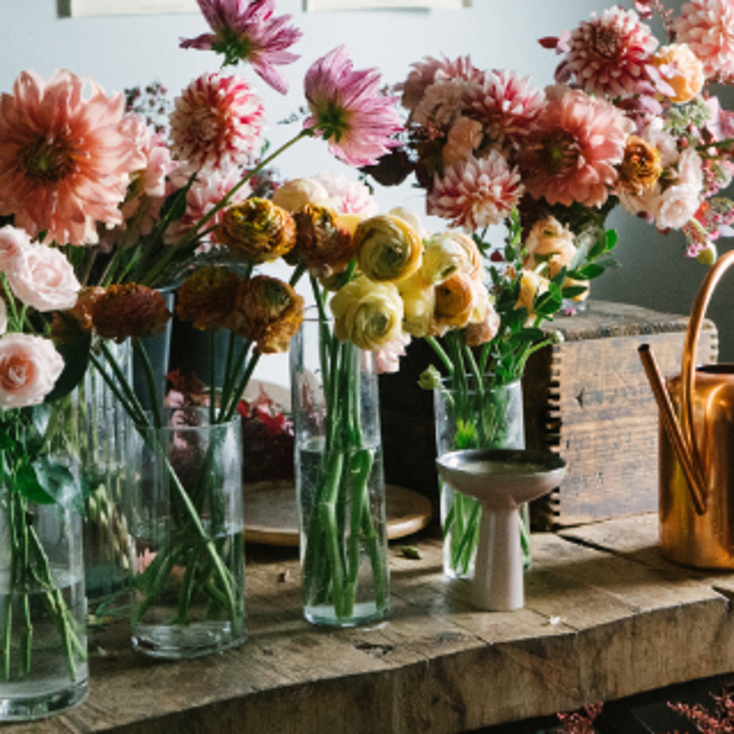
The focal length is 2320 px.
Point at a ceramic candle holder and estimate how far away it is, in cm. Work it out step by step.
Position in the image: (501, 514)
Endpoints: (498, 611), (503, 450)
Size in the image = √((503 - 498)² + (611 - 450)²) = 161 px
Real size ≈ 13.4 cm
Depth = focal length × real size / size in the image = 2320 × 13.4 / 161 = 193.1 cm
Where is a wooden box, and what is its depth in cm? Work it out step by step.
Position in the image: (563, 414)
Endpoints: (386, 450), (714, 356)
Size in the image = √((714 - 386)² + (450 - 356)²) = 341 px
Real size ≈ 33.3 cm
Depth = focal length × real size / size in the image = 2320 × 33.3 / 341 = 226.6 cm
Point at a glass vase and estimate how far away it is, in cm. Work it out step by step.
Position in the image: (338, 480)
Endpoints: (326, 322), (349, 625)
Size in the image = √((349 - 326)² + (625 - 322)²) = 304 px
Real size ≈ 24.9 cm
Depth = focal length × real size / size in the image = 2320 × 24.9 / 304 = 190.0 cm
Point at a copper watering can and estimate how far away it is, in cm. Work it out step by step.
Position in the image: (728, 448)
Endpoints: (728, 567), (732, 251)
Size in the image = √((732 - 728)² + (567 - 251)²) = 316 px
Real size ≈ 27.9 cm
Depth = focal length × real size / size in the image = 2320 × 27.9 / 316 = 204.8 cm
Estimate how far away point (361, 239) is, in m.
1.800
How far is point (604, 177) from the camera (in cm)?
193.2
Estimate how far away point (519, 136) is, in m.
1.935
